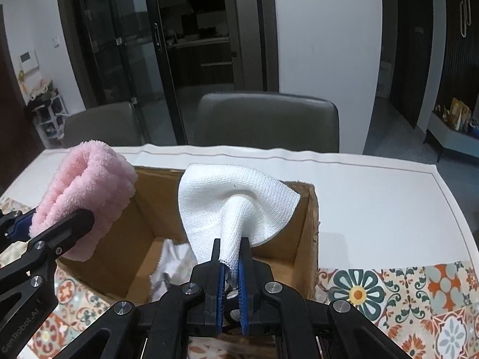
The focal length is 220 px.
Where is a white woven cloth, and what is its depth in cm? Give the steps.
Position in the image: (234, 204)
Endpoints: (178, 186), (270, 239)
Apparent size = √((270 − 178)² + (239 − 186)²) = 106 px
Actual size ≈ 6.3 cm
Distance = focal length × actual size ÷ apparent size = 220 × 6.3 ÷ 106 = 13.1 cm
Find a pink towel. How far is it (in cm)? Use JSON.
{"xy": [86, 190], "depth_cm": 12.6}
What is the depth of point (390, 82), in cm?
234.6
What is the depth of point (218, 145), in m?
0.566
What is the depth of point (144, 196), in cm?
27.7
